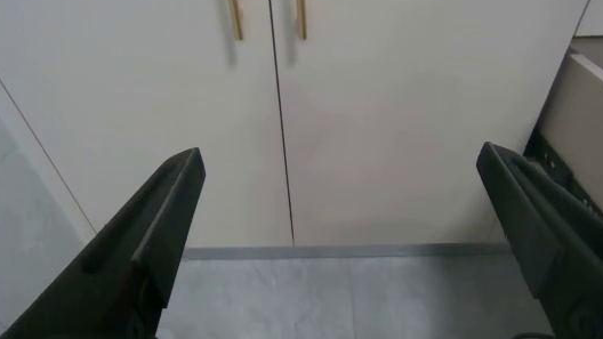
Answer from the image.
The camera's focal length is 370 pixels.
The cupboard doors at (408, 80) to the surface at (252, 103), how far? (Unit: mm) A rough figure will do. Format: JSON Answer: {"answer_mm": 223}
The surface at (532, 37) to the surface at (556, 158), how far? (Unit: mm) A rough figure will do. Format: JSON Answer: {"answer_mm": 216}
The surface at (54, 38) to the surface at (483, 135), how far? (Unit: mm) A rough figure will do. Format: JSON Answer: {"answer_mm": 623}
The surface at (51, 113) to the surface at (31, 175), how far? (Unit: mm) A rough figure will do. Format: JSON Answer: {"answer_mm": 164}
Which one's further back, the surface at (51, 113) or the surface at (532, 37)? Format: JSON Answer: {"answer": "surface at (51, 113)"}
